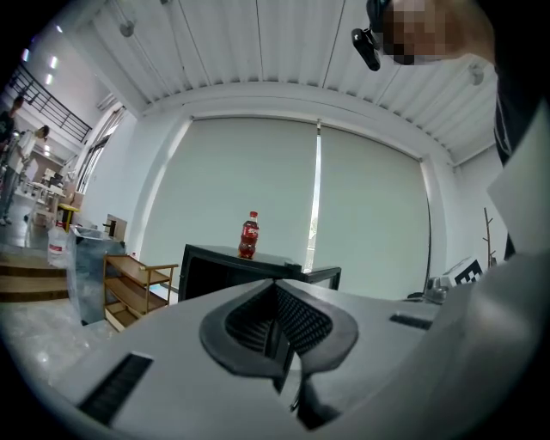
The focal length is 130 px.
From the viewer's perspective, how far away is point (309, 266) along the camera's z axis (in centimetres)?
106.7

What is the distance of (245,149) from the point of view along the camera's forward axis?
1.331 metres

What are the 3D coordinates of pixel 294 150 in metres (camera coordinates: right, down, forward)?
(0.216, -0.734, 1.319)

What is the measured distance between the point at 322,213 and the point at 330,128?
1.167 m

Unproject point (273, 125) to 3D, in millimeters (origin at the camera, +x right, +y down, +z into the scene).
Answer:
(-10, -1136, 1407)

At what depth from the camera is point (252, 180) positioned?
1.246 metres

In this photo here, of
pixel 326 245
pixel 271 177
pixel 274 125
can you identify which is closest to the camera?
pixel 326 245

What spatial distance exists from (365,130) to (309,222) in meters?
1.510

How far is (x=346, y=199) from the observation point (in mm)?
1194

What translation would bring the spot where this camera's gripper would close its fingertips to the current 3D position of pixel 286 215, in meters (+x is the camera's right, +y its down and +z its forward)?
(0.101, -0.077, 1.059)

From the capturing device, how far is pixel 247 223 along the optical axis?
44.5 cm

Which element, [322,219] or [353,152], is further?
[353,152]

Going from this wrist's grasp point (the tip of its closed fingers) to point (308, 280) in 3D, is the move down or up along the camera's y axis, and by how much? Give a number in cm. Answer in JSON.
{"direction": "down", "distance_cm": 10.5}

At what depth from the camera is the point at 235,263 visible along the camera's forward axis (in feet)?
1.202

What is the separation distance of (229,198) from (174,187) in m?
0.721

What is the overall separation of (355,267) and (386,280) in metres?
0.432

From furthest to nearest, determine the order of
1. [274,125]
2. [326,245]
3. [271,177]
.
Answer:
1. [274,125]
2. [271,177]
3. [326,245]

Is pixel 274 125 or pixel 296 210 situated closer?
pixel 296 210

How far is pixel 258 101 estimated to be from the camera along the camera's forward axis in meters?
1.294

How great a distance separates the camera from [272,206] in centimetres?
118.7

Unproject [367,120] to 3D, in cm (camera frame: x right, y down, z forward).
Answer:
(120.5, -126.4, 123.5)

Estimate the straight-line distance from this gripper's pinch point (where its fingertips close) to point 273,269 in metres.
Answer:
0.265

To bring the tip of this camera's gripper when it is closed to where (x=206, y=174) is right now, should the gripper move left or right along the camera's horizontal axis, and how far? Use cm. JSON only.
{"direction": "left", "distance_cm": 73.9}

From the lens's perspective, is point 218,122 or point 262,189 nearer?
point 262,189

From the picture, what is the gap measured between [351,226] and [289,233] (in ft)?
2.014

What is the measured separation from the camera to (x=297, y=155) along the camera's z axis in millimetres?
1306

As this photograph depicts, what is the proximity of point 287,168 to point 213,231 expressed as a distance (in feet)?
3.110
